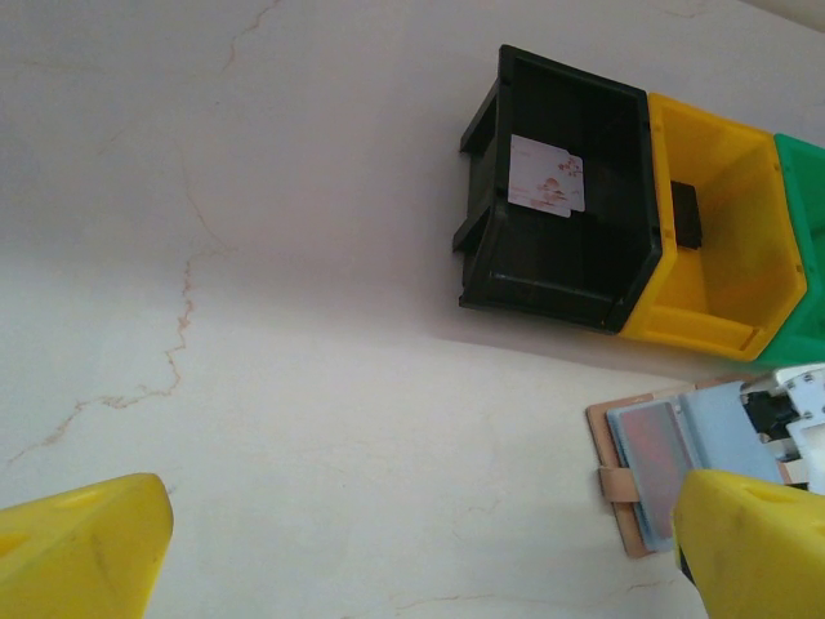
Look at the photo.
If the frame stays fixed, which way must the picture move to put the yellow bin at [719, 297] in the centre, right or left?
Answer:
left
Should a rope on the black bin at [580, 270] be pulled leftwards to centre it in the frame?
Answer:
yes
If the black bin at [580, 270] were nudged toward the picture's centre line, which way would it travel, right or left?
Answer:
left
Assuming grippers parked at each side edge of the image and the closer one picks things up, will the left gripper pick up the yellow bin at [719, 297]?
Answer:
no
